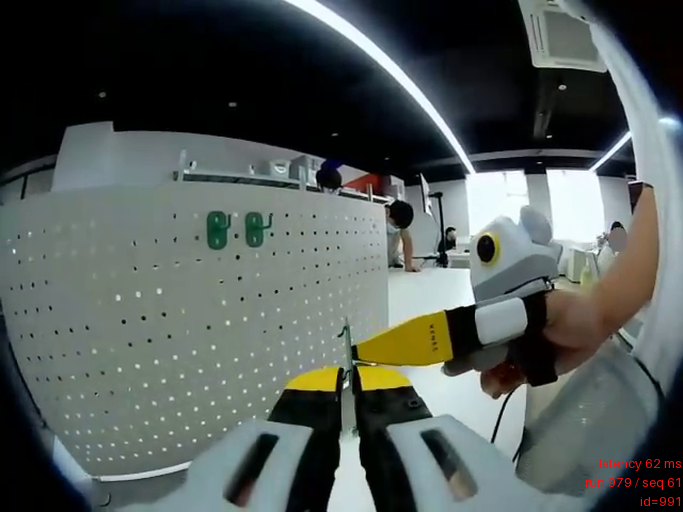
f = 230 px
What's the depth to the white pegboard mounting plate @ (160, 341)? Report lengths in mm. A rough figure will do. 173 millimeters
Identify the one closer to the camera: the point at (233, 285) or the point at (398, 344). the point at (398, 344)
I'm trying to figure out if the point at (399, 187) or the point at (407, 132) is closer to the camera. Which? the point at (407, 132)
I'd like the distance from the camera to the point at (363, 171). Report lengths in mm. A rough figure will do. 4431 millimeters
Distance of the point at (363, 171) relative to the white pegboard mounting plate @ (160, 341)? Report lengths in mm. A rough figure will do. 4720 millimeters
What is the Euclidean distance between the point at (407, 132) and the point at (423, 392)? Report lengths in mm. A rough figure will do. 3840 millimeters
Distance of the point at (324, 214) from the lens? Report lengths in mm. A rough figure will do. 362 millimeters
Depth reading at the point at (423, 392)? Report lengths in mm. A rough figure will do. 366 millimeters
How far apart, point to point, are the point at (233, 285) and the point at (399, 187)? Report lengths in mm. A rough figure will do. 4848 millimeters
